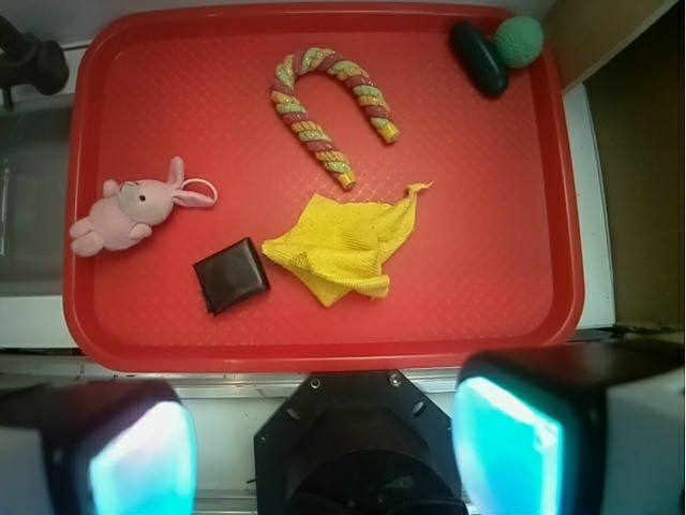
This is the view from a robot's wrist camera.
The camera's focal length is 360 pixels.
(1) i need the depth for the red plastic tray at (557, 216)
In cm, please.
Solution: 27.9 centimetres
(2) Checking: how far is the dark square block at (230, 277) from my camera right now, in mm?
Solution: 255 millimetres
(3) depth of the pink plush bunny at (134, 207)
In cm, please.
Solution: 24.7 centimetres
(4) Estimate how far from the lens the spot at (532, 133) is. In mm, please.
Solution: 294 millimetres
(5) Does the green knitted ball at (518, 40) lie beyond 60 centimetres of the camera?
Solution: no
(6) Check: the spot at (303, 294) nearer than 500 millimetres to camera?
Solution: yes
